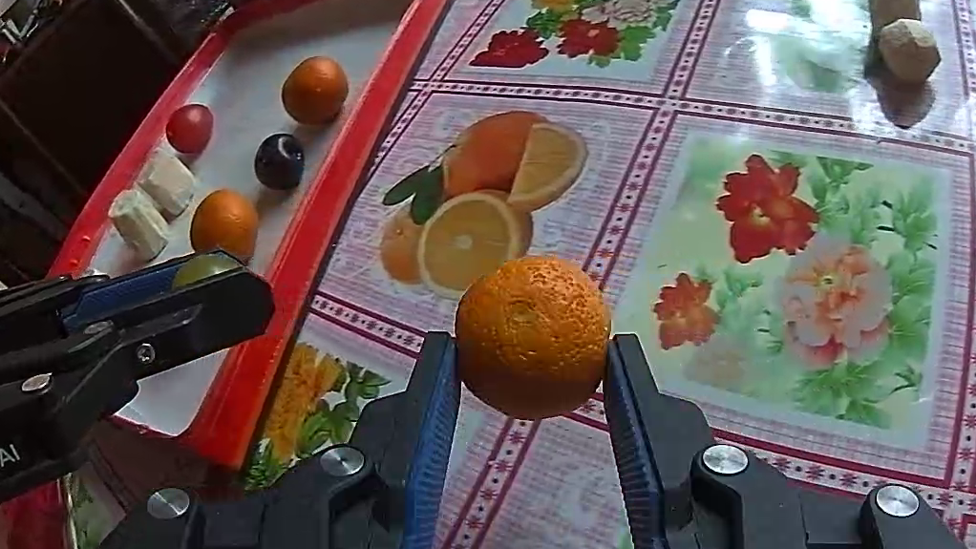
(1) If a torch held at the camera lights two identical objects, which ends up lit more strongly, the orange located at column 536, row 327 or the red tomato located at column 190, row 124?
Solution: The orange
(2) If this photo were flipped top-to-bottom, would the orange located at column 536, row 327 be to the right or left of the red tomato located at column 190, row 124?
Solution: Right
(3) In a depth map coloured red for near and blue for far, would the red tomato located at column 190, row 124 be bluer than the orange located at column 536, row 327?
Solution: Yes
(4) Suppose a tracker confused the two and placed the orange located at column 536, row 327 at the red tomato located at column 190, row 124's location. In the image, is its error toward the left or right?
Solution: Left
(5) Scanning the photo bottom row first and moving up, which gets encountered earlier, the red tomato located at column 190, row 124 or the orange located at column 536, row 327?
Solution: The orange
